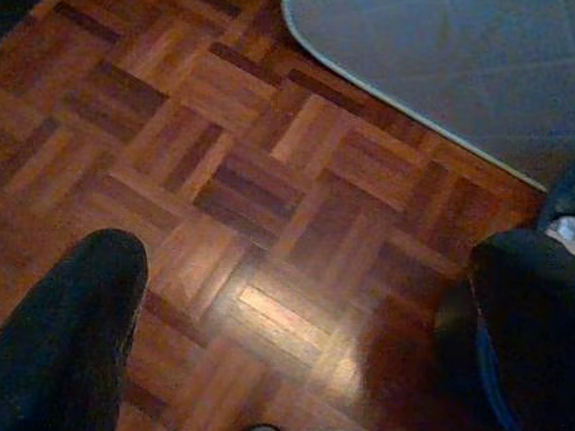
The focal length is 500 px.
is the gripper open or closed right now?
The gripper is open, with its fingers spread wide apart.
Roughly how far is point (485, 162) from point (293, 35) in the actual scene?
About 344 millimetres
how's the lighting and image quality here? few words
Dim, grainy and slightly soft, with a bright reflection
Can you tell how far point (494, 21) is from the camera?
About 547 millimetres
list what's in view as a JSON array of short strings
["wooden parquet floor", "grey surface with a pale curved edge", "two dark gripper fingers"]
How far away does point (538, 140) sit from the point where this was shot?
About 653 millimetres
